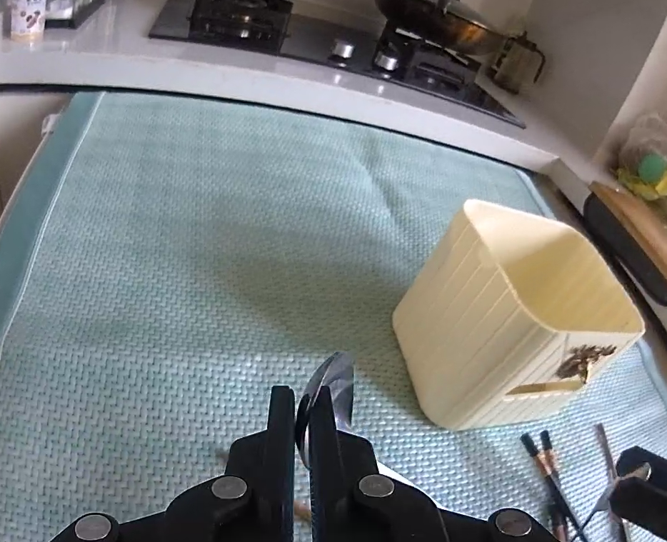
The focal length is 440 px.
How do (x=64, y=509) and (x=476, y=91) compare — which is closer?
(x=64, y=509)

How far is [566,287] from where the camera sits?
376mm

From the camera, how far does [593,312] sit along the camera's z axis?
1.140ft

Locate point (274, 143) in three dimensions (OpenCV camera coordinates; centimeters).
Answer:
(-7.3, -16.3, 54.3)

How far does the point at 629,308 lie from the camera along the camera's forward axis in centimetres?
31.4

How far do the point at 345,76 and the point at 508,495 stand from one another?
63.6cm

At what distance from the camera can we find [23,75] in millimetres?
465

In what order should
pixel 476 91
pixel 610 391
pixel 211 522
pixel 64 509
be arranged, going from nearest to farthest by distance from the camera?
pixel 211 522
pixel 64 509
pixel 610 391
pixel 476 91

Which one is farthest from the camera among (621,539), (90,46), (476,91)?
(476,91)

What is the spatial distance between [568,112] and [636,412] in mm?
889

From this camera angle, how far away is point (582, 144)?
3.228ft

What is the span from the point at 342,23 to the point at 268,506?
120.8cm

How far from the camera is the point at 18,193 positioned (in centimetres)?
34.5

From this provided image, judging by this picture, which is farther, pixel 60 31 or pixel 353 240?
pixel 60 31

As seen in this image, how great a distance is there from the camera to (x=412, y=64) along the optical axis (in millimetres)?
863

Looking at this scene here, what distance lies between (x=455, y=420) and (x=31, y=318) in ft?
1.052

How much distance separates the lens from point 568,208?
30.95 inches

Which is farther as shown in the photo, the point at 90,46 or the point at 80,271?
the point at 90,46

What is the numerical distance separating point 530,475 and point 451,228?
0.210 meters

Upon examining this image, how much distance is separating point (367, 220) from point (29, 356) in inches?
14.50

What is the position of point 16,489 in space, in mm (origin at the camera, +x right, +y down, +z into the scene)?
(-179, 125, 180)

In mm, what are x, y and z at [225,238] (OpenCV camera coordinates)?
(-98, -30, 393)

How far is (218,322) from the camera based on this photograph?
1.056ft
